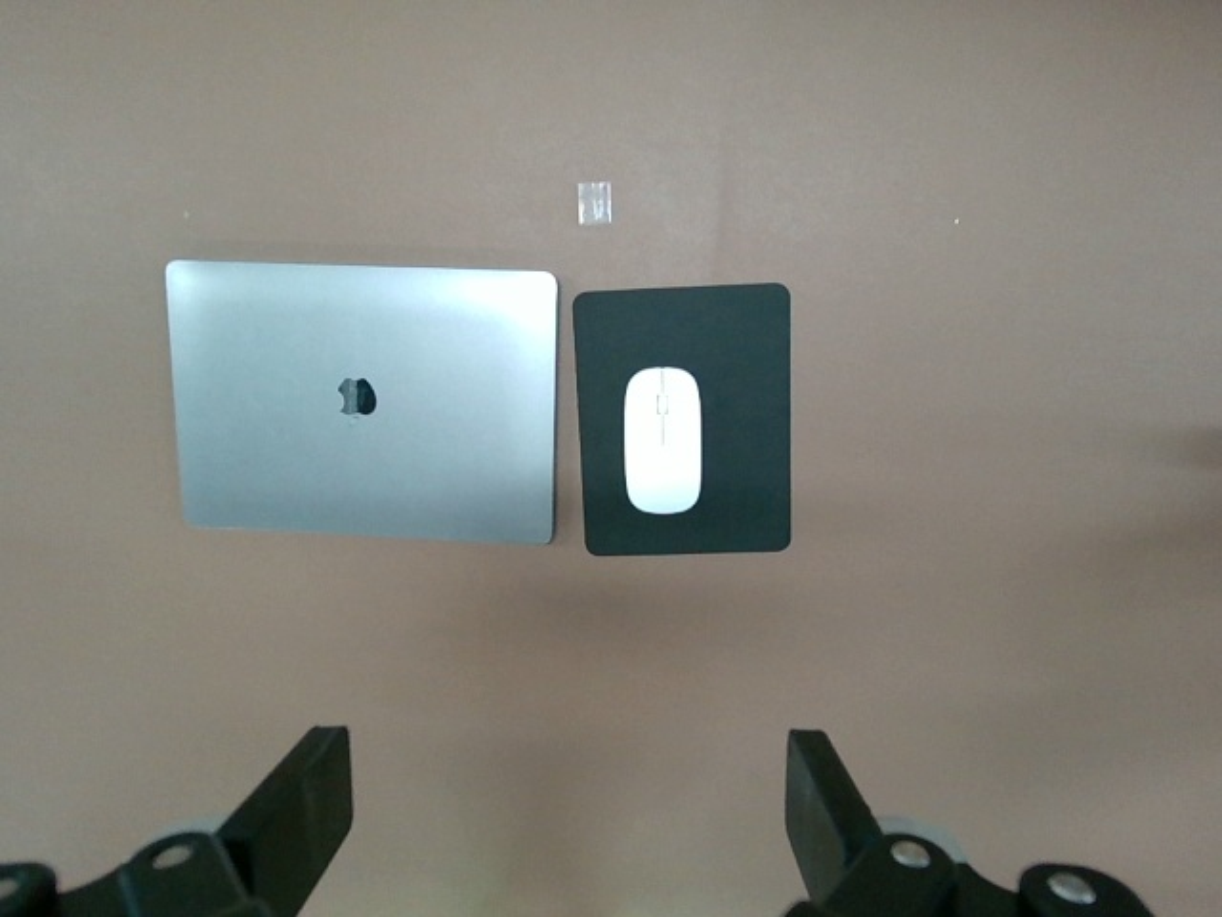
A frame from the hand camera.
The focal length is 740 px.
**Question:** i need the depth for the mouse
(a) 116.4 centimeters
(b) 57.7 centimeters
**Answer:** b

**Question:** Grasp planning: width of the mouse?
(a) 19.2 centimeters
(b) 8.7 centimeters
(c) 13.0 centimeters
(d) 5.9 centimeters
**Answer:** d

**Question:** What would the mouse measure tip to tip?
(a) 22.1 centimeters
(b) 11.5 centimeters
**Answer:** b

